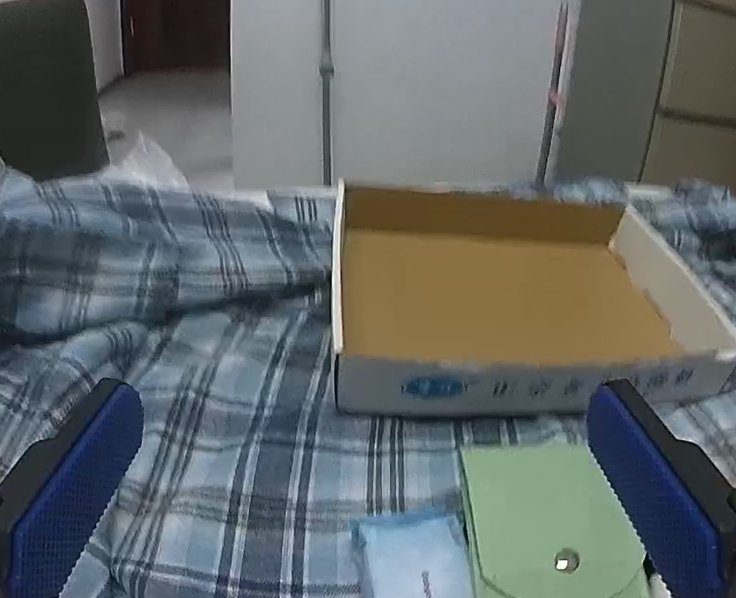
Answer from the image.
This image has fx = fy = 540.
Check if the dark chair @ column 8, row 84 is closer to camera than the box @ column 524, row 385.
no
depth of the green snap pouch @ column 550, row 547
Close to 0.177 metres.
Compute the depth of the spot at pixel column 360, row 403 in camera coordinates.
0.260 metres from the camera.
How much further away from here is the spot at pixel column 371, row 198 than the spot at pixel column 169, row 571?
Roughly 0.208 metres farther from the camera.
What's the distance to the spot at pixel column 272, row 335 from the camera position?
The camera is 0.312 metres from the spot at pixel column 272, row 335.
camera to the spot at pixel column 225, row 265 distance pls
I'd estimate 0.319 metres.
